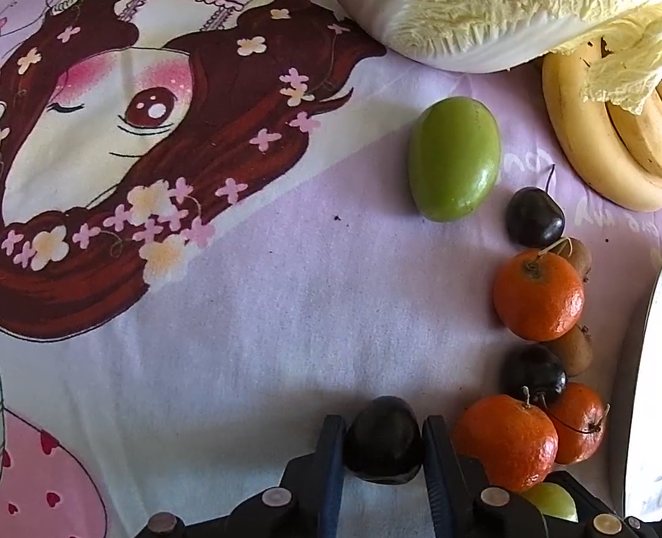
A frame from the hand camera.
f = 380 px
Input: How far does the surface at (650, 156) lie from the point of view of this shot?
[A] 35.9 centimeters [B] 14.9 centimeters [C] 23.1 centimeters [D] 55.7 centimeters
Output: B
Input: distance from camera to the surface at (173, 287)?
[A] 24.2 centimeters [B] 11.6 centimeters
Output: B
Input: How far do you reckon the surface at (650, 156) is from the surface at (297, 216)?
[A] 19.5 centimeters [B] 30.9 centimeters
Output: A
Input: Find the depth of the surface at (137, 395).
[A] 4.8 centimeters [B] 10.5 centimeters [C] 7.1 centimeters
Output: B
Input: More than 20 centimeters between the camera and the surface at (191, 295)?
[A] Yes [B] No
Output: B
